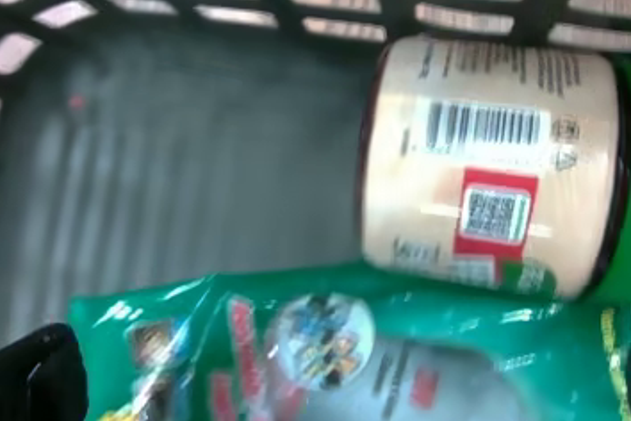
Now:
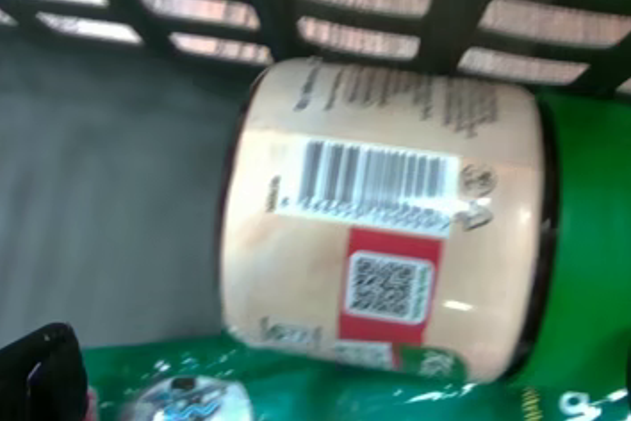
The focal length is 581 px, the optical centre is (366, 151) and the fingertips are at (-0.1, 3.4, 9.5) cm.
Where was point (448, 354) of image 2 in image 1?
[540, 270]
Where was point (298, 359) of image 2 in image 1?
[415, 280]
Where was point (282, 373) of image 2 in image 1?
[398, 295]
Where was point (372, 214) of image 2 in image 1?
[482, 157]
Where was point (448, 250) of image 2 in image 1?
[542, 186]
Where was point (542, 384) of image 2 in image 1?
[618, 297]
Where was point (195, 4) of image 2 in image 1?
out of view
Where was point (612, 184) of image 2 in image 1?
out of view
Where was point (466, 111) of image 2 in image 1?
[555, 76]
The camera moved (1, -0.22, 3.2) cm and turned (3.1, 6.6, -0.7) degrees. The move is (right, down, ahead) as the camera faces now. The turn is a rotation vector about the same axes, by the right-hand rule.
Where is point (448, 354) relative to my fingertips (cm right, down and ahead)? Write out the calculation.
Match in image 1: (540, 270)
Lens distortion: small
Without the rotation = (540, 270) rotated by (-3.1, -6.6, 0.7) degrees = (469, 301)
Disparity in y = 301 − 354 = -53 px
Pixels from centre = 301 − 151 = 150 px
Depth = (focal length × move down − pixels from centre × move ahead) / disparity = (581 × (-0.22) − 150 × 3.2) / (-53) = (-127.82 − 480) / (-53) = -607.82 / (-53) = 11.5 cm
Right of the camera = (x − centre x) × depth / focal length = (448 − 366) × 11.5 / 581 = 1.6 cm
Down from the camera = (y − centre y) × depth / focal length = (354 − 151) × 11.5 / 581 = 4.0 cm
Offset = (right, down, depth) − fingertips = (1.6, 4.0, 11.5) − (-0.1, 3.4, 9.5) = (1.7, 0.6, 2.0) cm
Is that point where the fingertips would close? maybe
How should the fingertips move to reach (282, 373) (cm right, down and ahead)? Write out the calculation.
Match in image 1: (398, 295)
Lens distortion: small
Without the rotation = (398, 295) rotated by (-3.1, -6.6, 0.7) degrees = (329, 329)
Disparity in x = 329 − 282 = 47 px
Pixels from centre = 329 − 366 = -37 px
Depth = (focal length × move right − pixels from centre × move ahead) / disparity = (581 × 1 − (-37) × 3.2) / 47 = (581 − (-118.4)) / 47 = 699.4 / 47 = 14.9 cm
Right of the camera = (x − centre x) × depth / focal length = (282 − 366) × 14.9 / 581 = -2.2 cm
Down from the camera = (y − centre y) × depth / focal length = (373 − 151) × 14.9 / 581 = 5.7 cm
Offset = (right, down, depth) − fingertips = (-2.2, 5.7, 14.9) − (-0.1, 3.4, 9.5) = (-2.1, 2.3, 5.4) cm
Is that point where the fingertips would close? no
